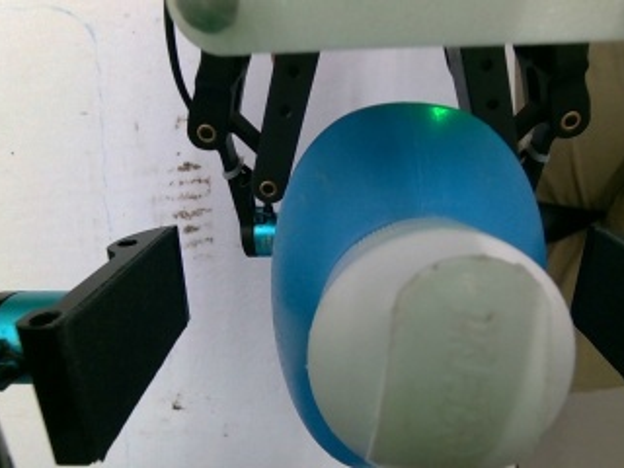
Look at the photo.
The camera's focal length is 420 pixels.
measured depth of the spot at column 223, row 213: 12.4 inches
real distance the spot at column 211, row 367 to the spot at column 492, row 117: 11.3 inches
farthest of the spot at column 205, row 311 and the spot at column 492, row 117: The spot at column 205, row 311
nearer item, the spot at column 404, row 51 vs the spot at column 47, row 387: The spot at column 47, row 387
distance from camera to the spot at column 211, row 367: 12.7 inches
